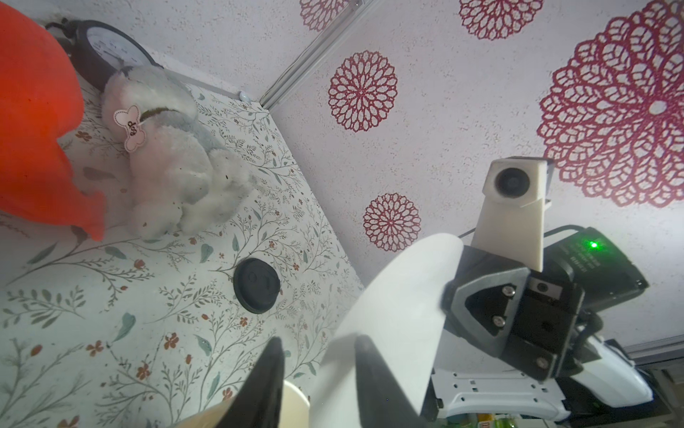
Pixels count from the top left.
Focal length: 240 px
Tell me if the black round lid is wider than 10 cm.

no

